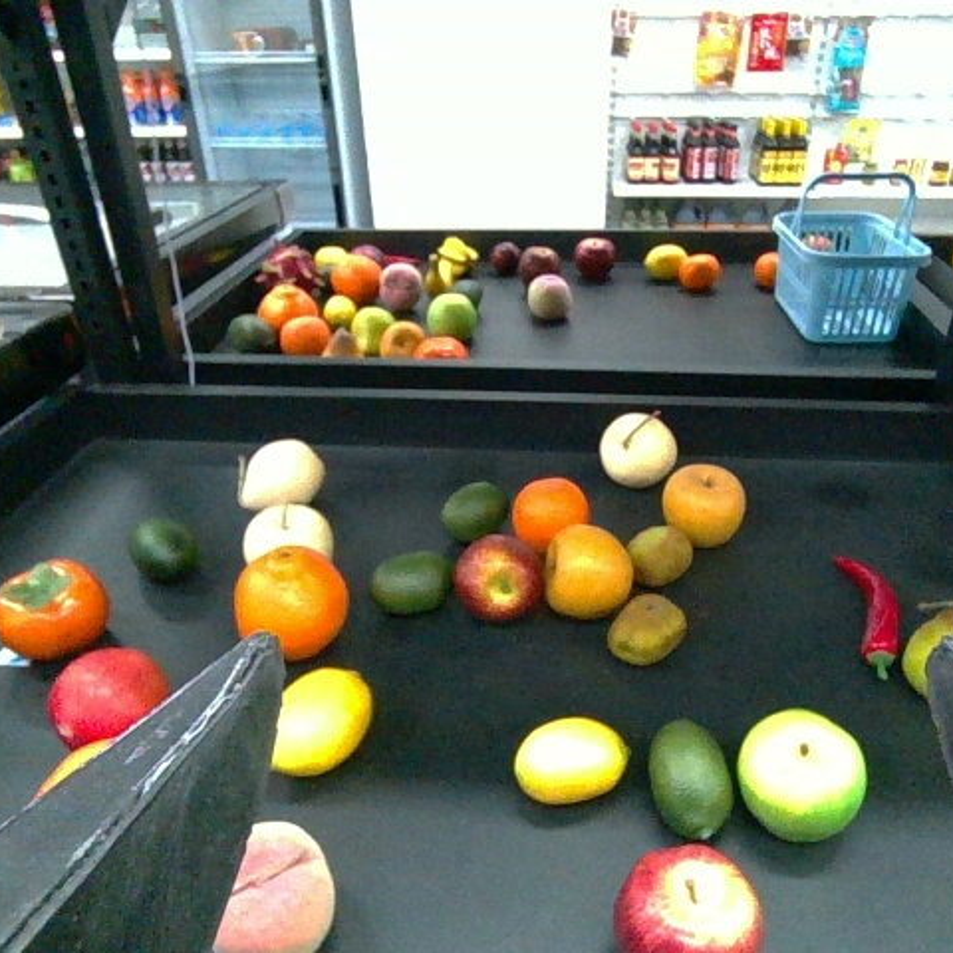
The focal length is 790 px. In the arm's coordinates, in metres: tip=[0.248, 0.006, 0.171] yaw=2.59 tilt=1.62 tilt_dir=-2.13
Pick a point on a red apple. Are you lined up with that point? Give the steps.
Red apple: pixel (687, 900)
Going straight down, the gripper lands: below the image
Error right in the image ≈ 0.066 m
Error up in the image ≈ 0.198 m
Image right, in the arm's axes = (cos(yaw), sin(yaw)) = (cos(2.59), sin(2.59)) = (-0.852, 0.524)
Image up, in the arm's axes = (-sin(yaw), cos(yaw)) = (-0.524, -0.852)
Move = error right × image right + error up × image up = 0.066 × (-0.852, 0.524) + 0.198 × (-0.524, -0.852) = (-0.160, -0.134) m
Goal = tip + move = (0.248, 0.006) + (-0.160, -0.134) = (0.088, -0.128) m
Distance to move = √((-0.160)² + (-0.134)²) = 0.209 m
Lined up (within 0.02 m)? 0.209 ≥ 0.02, so no
